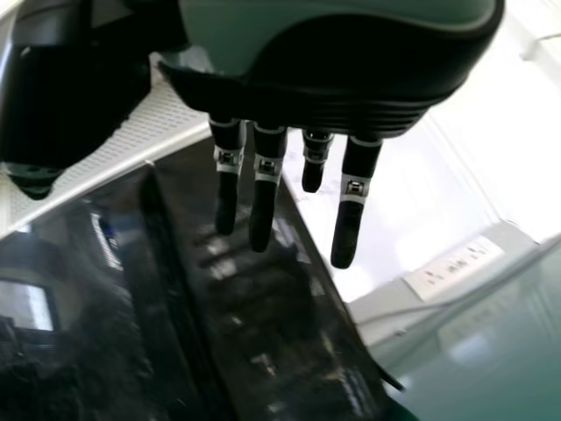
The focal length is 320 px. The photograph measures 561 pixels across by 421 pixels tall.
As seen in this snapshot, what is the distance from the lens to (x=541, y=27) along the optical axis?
60.7 centimetres

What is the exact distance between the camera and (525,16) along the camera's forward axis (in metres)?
0.624
